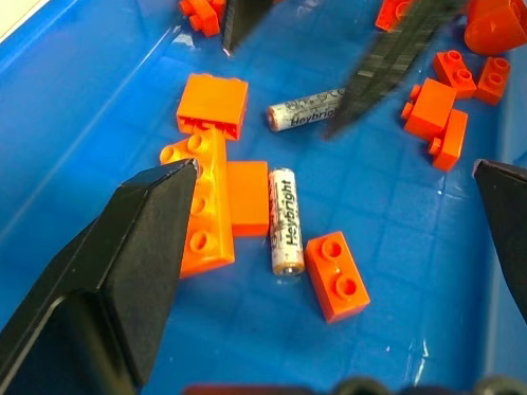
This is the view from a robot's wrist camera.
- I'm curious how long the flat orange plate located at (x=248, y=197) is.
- It's 3.2 cm long.
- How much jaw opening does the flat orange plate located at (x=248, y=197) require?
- It's about 1.5 cm across.
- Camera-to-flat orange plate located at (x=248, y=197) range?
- 17.2 cm, roughly.
